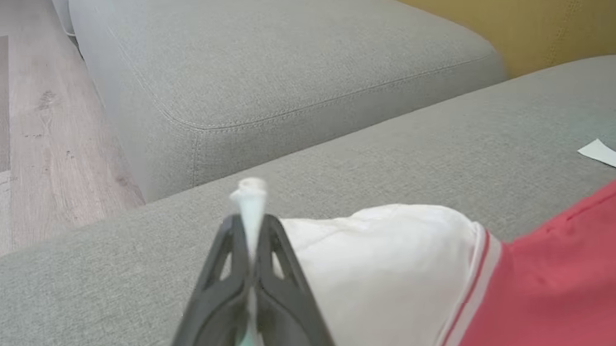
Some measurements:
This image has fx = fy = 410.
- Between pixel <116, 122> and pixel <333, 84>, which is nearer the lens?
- Pixel <333, 84>
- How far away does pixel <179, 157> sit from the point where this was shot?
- 18.5 inches
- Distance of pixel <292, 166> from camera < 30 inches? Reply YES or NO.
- YES
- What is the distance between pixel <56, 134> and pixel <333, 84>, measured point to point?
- 34.8 inches
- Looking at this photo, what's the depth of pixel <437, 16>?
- 30.2 inches
